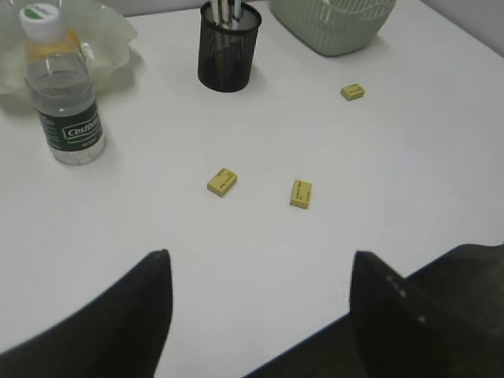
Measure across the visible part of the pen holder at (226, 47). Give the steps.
Real span ≈ 7.5 cm
Edge pixels: (199, 46), (254, 49)
Span in the image = √((254 − 199)² + (49 − 46)²) = 55 px
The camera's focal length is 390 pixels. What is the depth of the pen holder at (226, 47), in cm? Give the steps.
Depth = focal length × real span / span in the image = 390 × 7.5 / 55 = 53.2 cm
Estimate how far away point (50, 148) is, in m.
0.421
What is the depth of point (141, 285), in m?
0.094
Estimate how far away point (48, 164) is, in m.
0.428
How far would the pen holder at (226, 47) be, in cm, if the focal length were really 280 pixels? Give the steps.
Depth = focal length × real span / span in the image = 280 × 7.5 / 55 = 38.2 cm
